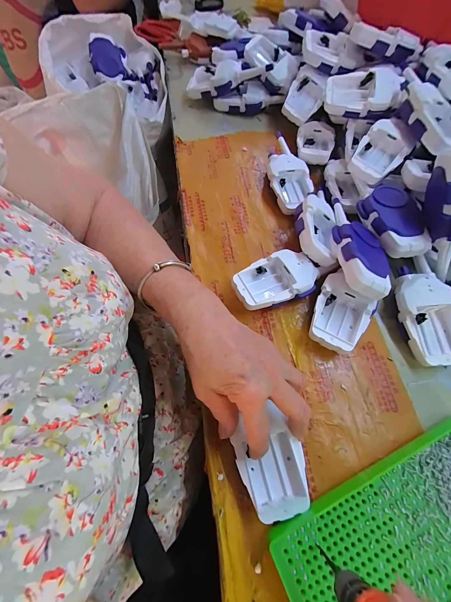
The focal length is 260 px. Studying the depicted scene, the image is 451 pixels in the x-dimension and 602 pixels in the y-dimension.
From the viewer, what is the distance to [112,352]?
199 mm

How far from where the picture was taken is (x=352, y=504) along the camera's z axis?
0.790 ft

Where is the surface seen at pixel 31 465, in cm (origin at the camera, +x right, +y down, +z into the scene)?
(-9.9, 8.4, 13.3)

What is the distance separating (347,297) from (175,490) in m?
0.29

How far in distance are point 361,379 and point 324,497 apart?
0.13m

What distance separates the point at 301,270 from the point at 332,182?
0.615 feet

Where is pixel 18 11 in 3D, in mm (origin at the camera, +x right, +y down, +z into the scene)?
(-853, -1194, 1076)

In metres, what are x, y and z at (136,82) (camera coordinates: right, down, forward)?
(-0.194, -0.474, 0.565)

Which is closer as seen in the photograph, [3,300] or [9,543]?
[9,543]

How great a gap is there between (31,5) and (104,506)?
1.77 m

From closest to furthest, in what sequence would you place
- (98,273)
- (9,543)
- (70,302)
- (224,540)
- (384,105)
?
(9,543) → (70,302) → (98,273) → (224,540) → (384,105)

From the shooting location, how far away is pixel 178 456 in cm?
26.8

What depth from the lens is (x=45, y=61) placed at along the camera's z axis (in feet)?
1.58

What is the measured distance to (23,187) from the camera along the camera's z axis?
0.20m

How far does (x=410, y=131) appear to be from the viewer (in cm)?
36.1

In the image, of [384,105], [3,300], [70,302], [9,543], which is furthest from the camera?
[384,105]

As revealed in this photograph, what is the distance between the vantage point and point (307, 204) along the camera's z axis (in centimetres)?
35.1

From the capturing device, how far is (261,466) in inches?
10.01

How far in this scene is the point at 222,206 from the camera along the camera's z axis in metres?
0.42

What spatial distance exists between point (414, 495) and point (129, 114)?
2.046 ft

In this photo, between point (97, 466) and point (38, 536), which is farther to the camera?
point (97, 466)

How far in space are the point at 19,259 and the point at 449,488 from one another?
15.58 inches
